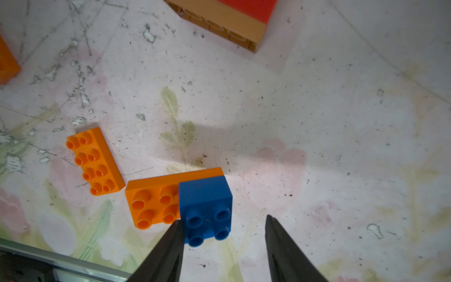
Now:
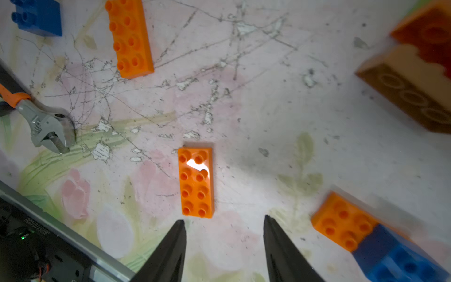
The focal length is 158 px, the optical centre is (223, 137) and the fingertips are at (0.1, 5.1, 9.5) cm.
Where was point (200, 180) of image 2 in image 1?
[92, 159]
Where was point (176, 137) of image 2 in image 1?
[67, 128]
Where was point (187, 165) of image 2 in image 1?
[78, 150]
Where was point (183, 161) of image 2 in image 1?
[72, 147]
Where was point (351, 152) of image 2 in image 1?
[206, 93]
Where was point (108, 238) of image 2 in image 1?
[55, 240]
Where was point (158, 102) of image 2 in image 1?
[38, 98]
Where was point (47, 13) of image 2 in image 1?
out of view
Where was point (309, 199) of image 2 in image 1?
[191, 146]
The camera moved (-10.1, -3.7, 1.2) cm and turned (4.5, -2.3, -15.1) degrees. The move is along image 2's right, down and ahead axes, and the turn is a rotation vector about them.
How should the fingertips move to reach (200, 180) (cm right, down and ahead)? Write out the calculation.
In image 1: (92, 159)
Lens distortion: small
Without the rotation = (92, 159) rotated by (-4.5, 2.3, 15.1) degrees = (99, 137)
Disparity in x = 99 - 200 = -101 px
Pixels from centre = 99 - 223 = -124 px
Depth = (focal length * move right - pixels from centre * move ahead) / disparity = (158 * (-10.1) - (-124) * 1.2) / (-101) = (-1595.8 - (-148.8)) / (-101) = -1447 / (-101) = 14.3 cm
Right of the camera ≈ -2.1 cm
Down from the camera ≈ 3.6 cm
From the fingertips = (right, down, depth) - fingertips = (-2.1, 3.6, 14.3) - (0.1, 5.1, 9.5) = (-2.2, -1.5, 4.8) cm
Would the fingertips close on that exact spot? no
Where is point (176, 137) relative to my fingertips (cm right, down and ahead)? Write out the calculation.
In image 1: (67, 128)
Lens distortion: small
Without the rotation = (67, 128) rotated by (-4.5, 2.3, 15.1) degrees = (86, 103)
Disparity in x = 86 - 176 = -90 px
Pixels from centre = 86 - 223 = -137 px
Depth = (focal length * move right - pixels from centre * move ahead) / disparity = (158 * (-10.1) - (-137) * 1.2) / (-90) = (-1595.8 - (-164.4)) / (-90) = -1431.4 / (-90) = 15.9 cm
Right of the camera = (x - centre x) * depth / focal length = (176 - 223) * 15.9 / 158 = -4.7 cm
Down from the camera = (y - centre y) * depth / focal length = (137 - 137) * 15.9 / 158 = 0.0 cm
From the fingertips = (right, down, depth) - fingertips = (-4.7, 0.0, 15.9) - (0.1, 5.1, 9.5) = (-4.8, -5.1, 6.4) cm
Would the fingertips close on that exact spot? no
